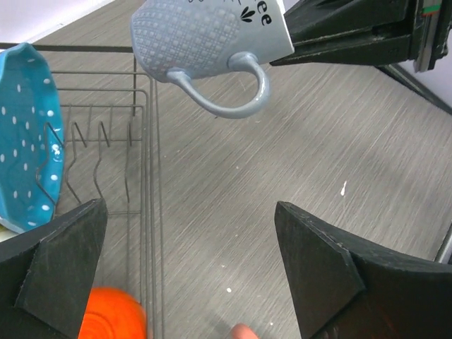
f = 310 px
Please say which is farther from the gripper's fingertips: the orange bowl at (115, 314) or the rack at (111, 173). -> the rack
Hey, in this wrist-cam shot, is the orange bowl at (115, 314) down or up from the blue plate at (11, 143)? -> down
Which way must the blue plate at (11, 143) move to reach the orange bowl at (115, 314), left or right? -> right
